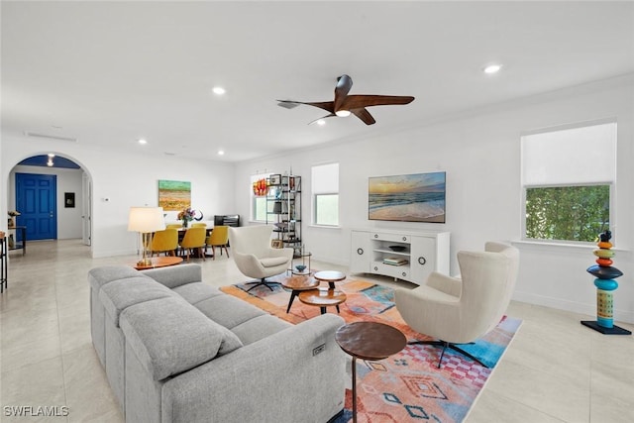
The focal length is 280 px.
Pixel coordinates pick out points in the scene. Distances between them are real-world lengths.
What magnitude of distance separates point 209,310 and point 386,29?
104 inches

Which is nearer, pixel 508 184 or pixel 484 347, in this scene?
pixel 484 347

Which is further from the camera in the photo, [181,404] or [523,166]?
[523,166]

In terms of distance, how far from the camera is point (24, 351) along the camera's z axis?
7.89 ft

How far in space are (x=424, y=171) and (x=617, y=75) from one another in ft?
7.54

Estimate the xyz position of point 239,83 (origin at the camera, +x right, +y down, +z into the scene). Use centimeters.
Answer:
(-89, -146, 319)

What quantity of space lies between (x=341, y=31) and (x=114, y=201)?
7.11 meters

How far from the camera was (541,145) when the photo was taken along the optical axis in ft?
11.7

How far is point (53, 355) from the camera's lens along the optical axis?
2.35 m

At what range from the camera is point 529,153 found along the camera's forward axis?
3.65 meters

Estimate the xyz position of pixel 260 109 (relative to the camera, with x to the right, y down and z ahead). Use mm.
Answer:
(-816, -1462, 4012)

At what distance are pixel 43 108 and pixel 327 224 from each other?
5.07 metres

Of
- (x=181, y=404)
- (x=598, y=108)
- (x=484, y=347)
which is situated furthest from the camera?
(x=598, y=108)

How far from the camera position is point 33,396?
1.85 meters

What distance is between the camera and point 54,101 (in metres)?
3.74

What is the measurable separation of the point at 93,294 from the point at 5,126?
500 centimetres

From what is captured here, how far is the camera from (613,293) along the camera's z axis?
306cm

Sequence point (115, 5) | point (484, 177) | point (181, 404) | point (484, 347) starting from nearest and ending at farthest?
point (181, 404), point (115, 5), point (484, 347), point (484, 177)

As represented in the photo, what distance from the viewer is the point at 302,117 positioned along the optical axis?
4379 mm

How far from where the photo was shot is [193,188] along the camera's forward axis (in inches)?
324

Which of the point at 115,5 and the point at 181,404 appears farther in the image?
the point at 115,5

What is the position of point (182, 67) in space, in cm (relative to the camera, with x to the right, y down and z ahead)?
(-136, -145, 283)

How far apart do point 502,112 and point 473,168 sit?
808 mm
